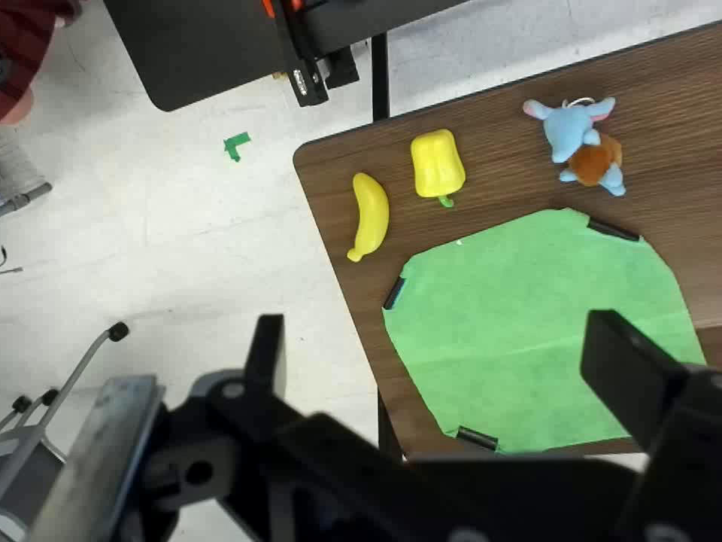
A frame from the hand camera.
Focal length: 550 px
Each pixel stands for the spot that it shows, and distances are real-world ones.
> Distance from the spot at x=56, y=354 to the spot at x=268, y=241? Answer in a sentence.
Taking depth into account, the spot at x=268, y=241 and the spot at x=56, y=354 are 98 cm apart.
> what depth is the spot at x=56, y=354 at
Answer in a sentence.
The picture puts the spot at x=56, y=354 at a depth of 189 cm.
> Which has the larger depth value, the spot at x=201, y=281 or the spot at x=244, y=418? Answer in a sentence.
Between the spot at x=201, y=281 and the spot at x=244, y=418, the greater distance from the camera belongs to the spot at x=201, y=281.
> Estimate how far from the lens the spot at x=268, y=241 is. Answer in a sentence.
Measured from the camera, the spot at x=268, y=241 is 147 cm away.
